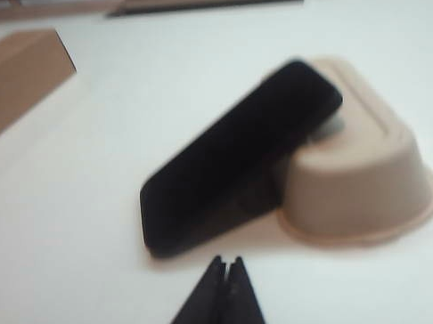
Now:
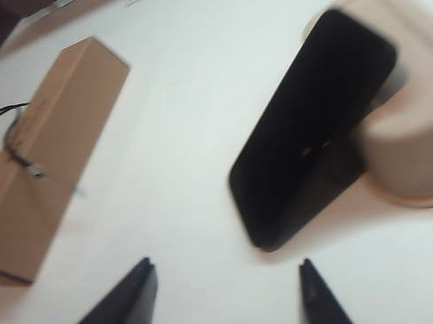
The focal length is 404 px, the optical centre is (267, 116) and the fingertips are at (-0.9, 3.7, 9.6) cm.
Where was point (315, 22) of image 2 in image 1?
[280, 69]
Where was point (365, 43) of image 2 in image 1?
[317, 89]
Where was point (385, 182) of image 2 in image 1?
[295, 218]
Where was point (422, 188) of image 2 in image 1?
[327, 227]
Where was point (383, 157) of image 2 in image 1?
[302, 191]
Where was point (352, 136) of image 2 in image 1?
[279, 168]
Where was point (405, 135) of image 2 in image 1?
[329, 171]
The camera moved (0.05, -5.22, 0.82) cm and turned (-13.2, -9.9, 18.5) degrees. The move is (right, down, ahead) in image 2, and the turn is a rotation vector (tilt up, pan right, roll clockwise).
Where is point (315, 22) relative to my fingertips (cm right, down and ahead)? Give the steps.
Same point in image 1: (280, 69)
Lens distortion: small
Corrected for the turn = (280, 69) rotated by (13.2, 9.9, -18.5) degrees = (320, -44)
Shift in y = -44 - 22 = -66 px
Pixels from centre = -44 - 116 = -160 px
Depth = (focal length * move down - pixels from centre * move ahead) / shift = (404 * (-5.22) - (-160) * 0.82) / (-66) = (-2108.88 - (-131.2)) / (-66) = -1977.68 / (-66) = 30.0 cm
Right of the camera = (x - centre x) * depth / focal length = (315 - 267) * 30.0 / 404 = 3.6 cm
Down from the camera = (y - centre y) * depth / focal length = (22 - 116) * 30.0 / 404 = -7.0 cm
From the fingertips = (right, down, depth) - fingertips = (3.6, -7.0, 30.0) - (-0.9, 3.7, 9.6) = (4.5, -10.7, 20.4) cm
Between the fingers? no
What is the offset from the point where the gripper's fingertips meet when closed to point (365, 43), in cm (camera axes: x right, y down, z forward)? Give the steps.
Same point in image 1: (317, 89)
Lens distortion: small
Corrected for the turn = (317, 89) rotated by (13.2, 9.9, -18.5) degrees = (365, -37)
Shift in y = -37 - 43 = -80 px
Pixels from centre = -37 - 116 = -153 px
Depth = (focal length * move down - pixels from centre * move ahead) / shift = (404 * (-5.22) - (-153) * 0.82) / (-80) = (-2108.88 - (-125.46)) / (-80) = -1983.42 / (-80) = 24.8 cm
Right of the camera = (x - centre x) * depth / focal length = (365 - 267) * 24.8 / 404 = 6.0 cm
Down from the camera = (y - centre y) * depth / focal length = (43 - 116) * 24.8 / 404 = -4.5 cm
From the fingertips = (right, down, depth) - fingertips = (6.0, -4.5, 24.8) - (-0.9, 3.7, 9.6) = (6.9, -8.2, 15.2) cm
Between the fingers? no
